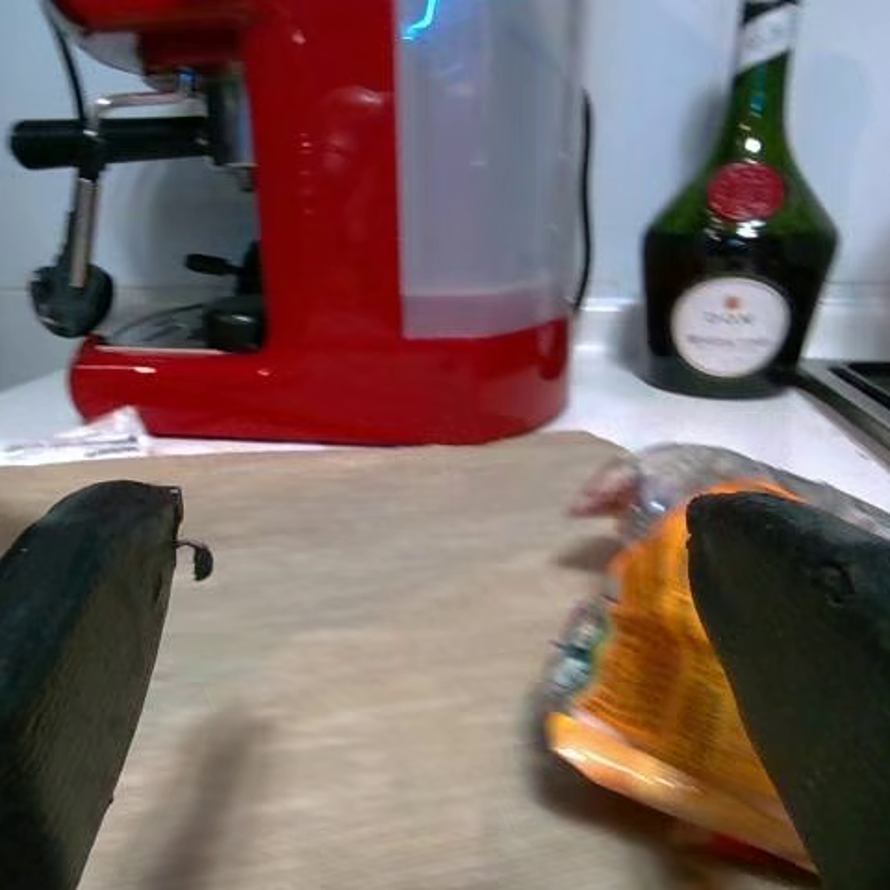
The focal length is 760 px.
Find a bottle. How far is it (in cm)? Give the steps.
Location: (740, 249)
Opposite edges: (693, 182), (835, 230)
Size in the image = √((835 − 693)² + (230 − 182)²) = 150 px
Physical size ≈ 7.7 cm
Distance from the camera = focal length × physical size ÷ size in the image = 760 × 7.7 ÷ 150 = 39.0 cm
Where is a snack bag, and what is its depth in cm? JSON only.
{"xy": [642, 718], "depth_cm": 13.3}
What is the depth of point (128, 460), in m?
0.359
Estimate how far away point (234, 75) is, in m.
0.339
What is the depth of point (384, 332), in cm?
34.3
